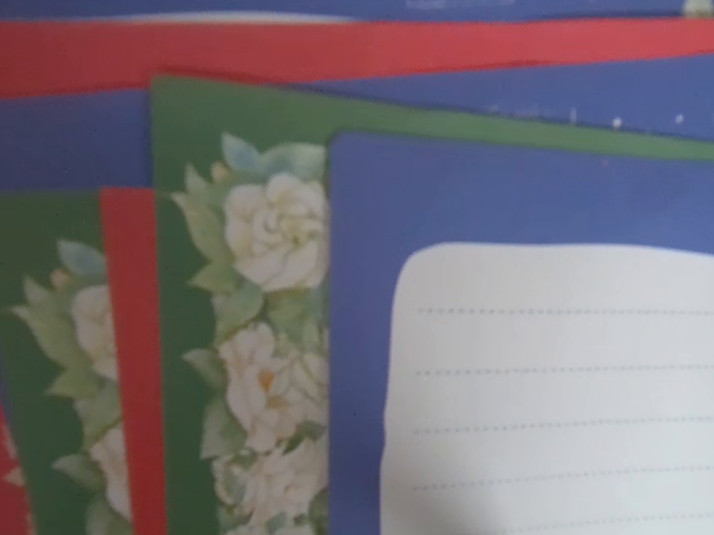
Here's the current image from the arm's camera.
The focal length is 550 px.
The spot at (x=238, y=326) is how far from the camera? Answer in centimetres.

Around 8.4 cm.

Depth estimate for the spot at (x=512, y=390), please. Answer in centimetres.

8.9 cm.

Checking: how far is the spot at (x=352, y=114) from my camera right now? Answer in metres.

Looks like 0.081 m.

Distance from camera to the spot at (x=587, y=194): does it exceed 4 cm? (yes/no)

yes

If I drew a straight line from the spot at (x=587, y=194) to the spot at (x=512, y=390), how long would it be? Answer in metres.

It comes to 0.032 m.

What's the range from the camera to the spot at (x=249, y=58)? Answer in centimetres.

7.9 cm or so.

